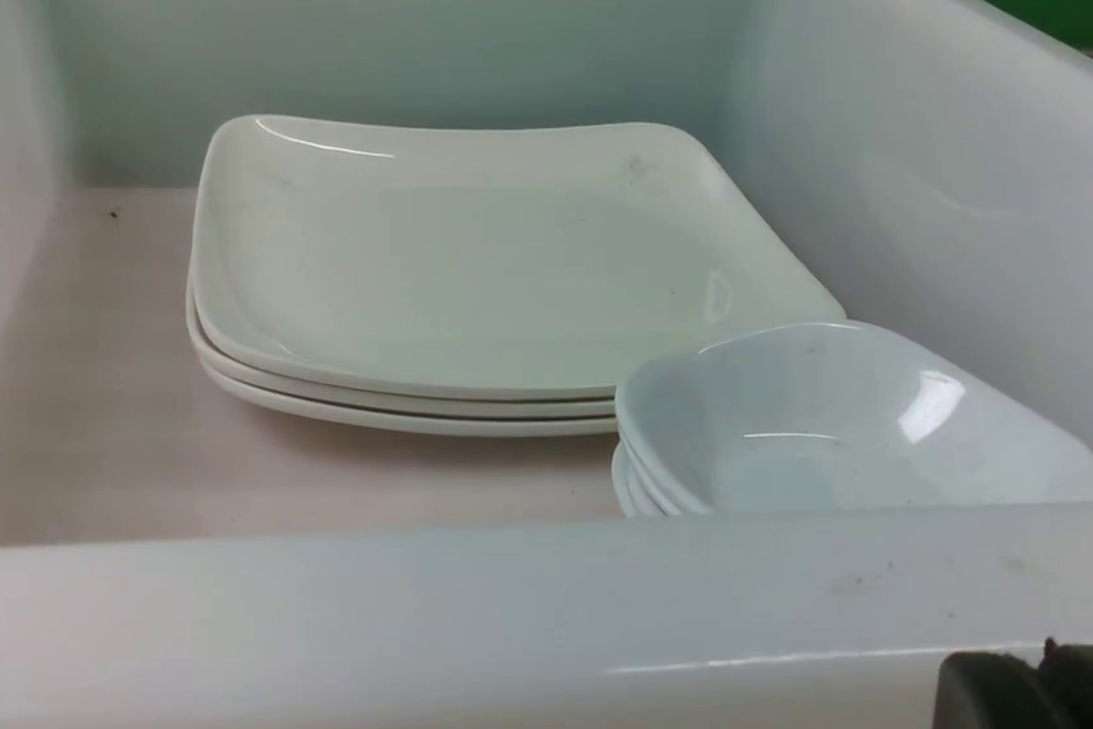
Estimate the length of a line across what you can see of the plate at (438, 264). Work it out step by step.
Real span ≈ 23.5 cm
Edges: (193, 254), (802, 267)
Span in pixels = √((802 − 193)² + (267 − 254)²) = 609 px
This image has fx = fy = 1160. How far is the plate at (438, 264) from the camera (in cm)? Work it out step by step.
Depth = focal length × real span / span in pixels = 1160 × 23.5 / 609 = 44.8 cm
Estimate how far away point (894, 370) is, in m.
0.383
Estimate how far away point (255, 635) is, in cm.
13.1
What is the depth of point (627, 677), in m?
0.133
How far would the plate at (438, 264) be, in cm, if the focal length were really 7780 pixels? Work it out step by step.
Depth = focal length × real span / span in pixels = 7780 × 23.5 / 609 = 300.2 cm
